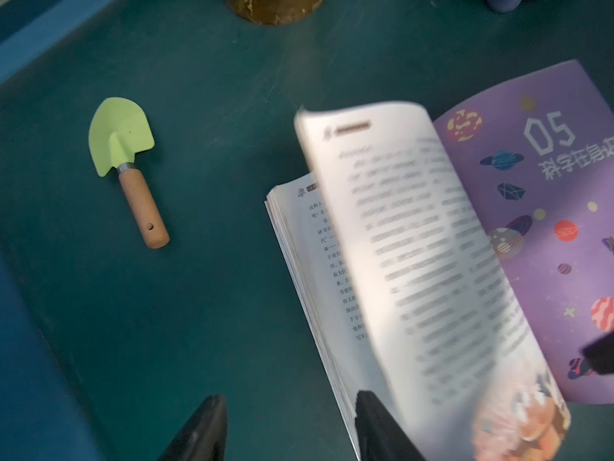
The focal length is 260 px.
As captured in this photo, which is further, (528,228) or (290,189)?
(290,189)

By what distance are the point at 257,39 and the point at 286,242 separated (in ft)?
0.741

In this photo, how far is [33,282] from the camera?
0.256 meters

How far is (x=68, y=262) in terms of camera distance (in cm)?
25.9

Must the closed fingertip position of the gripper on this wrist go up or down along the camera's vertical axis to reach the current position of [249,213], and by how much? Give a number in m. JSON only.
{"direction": "up", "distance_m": 0.069}

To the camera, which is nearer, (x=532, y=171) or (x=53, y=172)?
(x=532, y=171)

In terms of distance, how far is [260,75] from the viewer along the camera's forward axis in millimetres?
292

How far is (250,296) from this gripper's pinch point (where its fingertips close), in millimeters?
164

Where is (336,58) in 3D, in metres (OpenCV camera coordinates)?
(0.031, -0.178, 0.294)

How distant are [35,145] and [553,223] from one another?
50.6 centimetres

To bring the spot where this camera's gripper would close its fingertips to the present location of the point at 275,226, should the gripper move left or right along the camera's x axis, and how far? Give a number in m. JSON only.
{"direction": "left", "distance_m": 0.027}

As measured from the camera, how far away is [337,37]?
299mm

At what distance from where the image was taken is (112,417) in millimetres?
233

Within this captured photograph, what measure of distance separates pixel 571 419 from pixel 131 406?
392 mm

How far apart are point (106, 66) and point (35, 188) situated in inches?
6.13

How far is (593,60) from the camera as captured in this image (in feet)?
0.934

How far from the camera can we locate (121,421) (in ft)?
0.763

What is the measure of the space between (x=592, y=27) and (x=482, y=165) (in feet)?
0.763

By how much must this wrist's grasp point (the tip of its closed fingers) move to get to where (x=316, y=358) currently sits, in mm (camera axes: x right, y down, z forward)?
(13, 59, 145)

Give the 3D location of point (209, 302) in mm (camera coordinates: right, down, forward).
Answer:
(-97, 67, 250)

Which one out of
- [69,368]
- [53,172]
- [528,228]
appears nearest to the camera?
[528,228]

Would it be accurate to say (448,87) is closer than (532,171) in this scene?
No

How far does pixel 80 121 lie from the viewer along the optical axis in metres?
0.286

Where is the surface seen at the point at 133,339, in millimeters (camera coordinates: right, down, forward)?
(-173, 102, 245)

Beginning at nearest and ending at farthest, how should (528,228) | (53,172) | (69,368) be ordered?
(528,228), (69,368), (53,172)

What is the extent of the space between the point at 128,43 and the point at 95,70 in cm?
4.9

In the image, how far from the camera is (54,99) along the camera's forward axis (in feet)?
0.960
